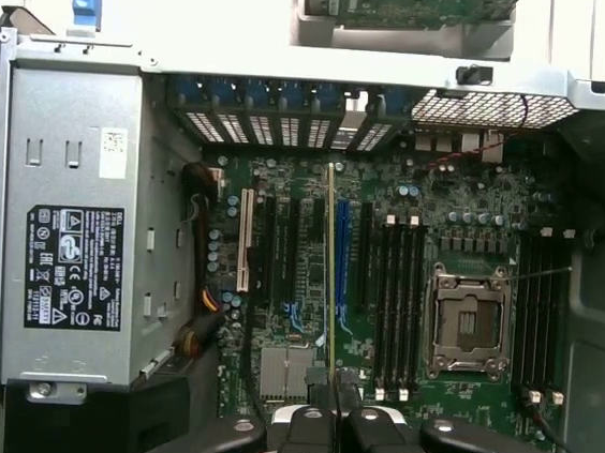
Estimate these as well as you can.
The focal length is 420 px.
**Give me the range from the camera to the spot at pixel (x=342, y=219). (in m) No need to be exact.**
0.36 metres.

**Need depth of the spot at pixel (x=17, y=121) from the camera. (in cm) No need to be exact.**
Around 22 centimetres.

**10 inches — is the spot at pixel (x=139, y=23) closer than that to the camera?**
No.

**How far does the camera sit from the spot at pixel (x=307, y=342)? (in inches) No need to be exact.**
It's 14 inches away.

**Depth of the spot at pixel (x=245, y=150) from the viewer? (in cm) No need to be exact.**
The camera is 37 centimetres from the spot at pixel (x=245, y=150).

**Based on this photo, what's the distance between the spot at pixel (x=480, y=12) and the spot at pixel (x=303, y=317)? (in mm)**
290 millimetres or so.

